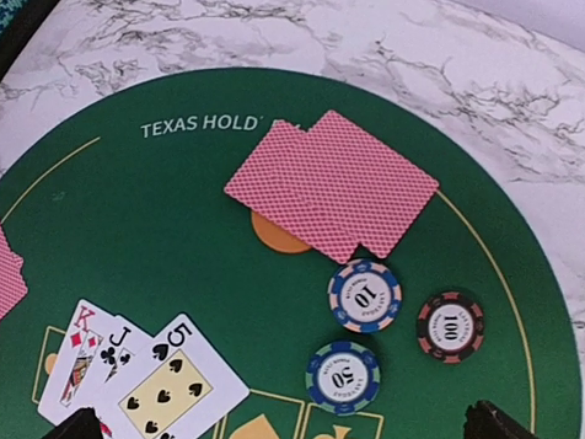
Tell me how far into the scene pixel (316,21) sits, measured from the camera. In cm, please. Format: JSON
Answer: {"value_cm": 31.1}
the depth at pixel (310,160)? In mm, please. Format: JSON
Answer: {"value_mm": 266}
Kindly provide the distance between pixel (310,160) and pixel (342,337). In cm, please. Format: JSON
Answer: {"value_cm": 11.0}
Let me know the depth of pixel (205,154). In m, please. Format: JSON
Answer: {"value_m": 0.279}
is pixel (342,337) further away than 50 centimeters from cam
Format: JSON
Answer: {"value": false}
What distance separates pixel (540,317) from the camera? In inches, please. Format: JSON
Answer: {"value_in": 8.8}
